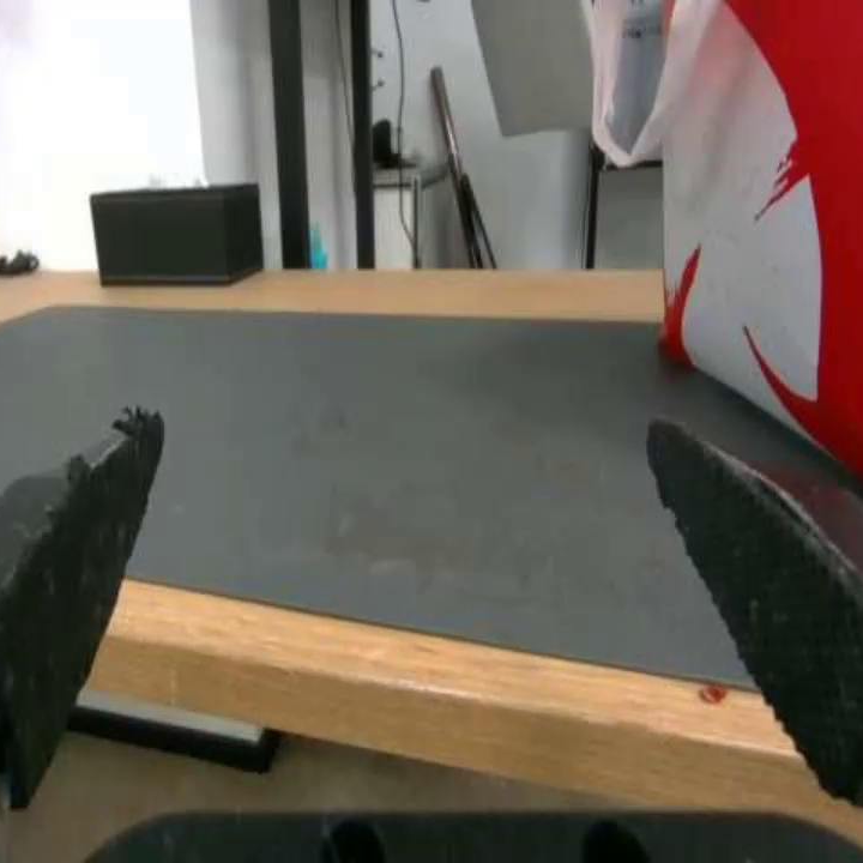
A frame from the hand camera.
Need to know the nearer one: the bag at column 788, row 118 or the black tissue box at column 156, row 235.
It looks like the bag is nearer.

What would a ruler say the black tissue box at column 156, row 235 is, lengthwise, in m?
Roughly 0.226 m.

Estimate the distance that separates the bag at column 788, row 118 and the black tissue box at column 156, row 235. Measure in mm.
Just about 713 mm.

